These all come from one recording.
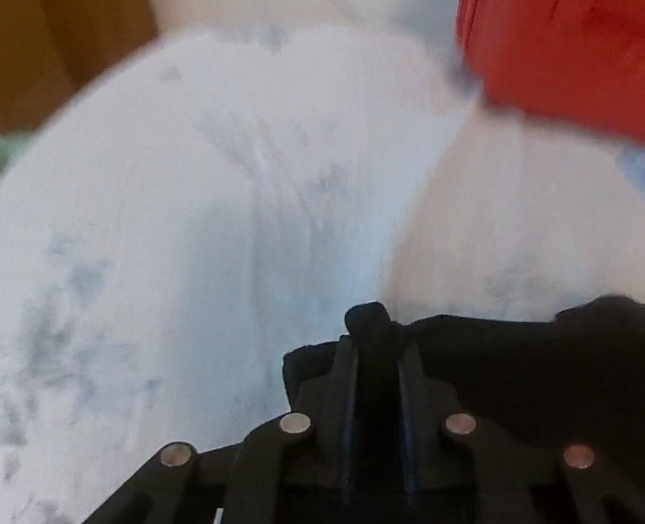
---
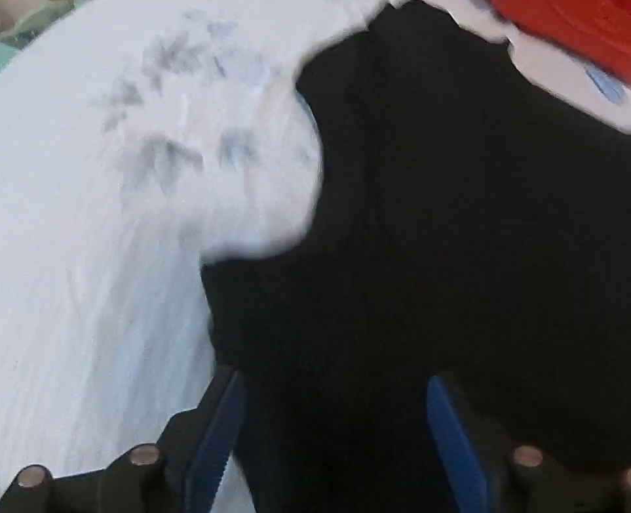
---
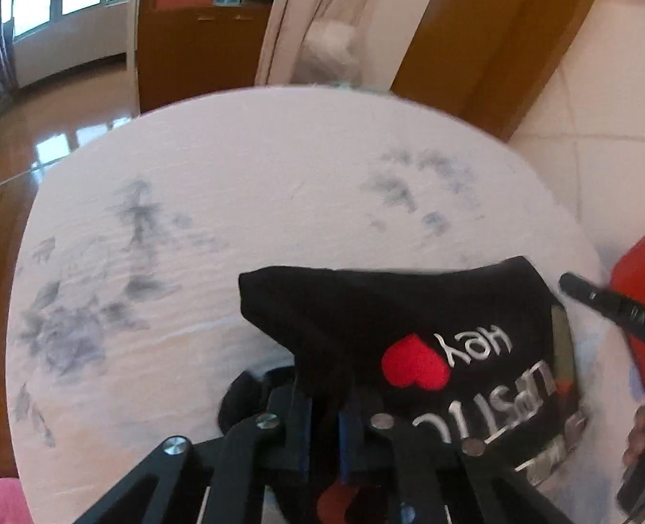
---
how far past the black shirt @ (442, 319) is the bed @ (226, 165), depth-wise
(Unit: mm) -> 91 mm
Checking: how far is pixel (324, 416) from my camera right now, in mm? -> 93 mm
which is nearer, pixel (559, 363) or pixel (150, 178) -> pixel (559, 363)
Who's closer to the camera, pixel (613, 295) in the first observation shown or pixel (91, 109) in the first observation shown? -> pixel (613, 295) in the first observation shown
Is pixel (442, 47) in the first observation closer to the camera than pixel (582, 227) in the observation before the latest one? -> no
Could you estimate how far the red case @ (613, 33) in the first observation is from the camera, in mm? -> 187 mm
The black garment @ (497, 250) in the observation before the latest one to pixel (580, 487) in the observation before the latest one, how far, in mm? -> 175 mm
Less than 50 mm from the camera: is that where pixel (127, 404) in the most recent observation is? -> no
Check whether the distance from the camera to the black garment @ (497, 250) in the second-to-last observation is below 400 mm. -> yes
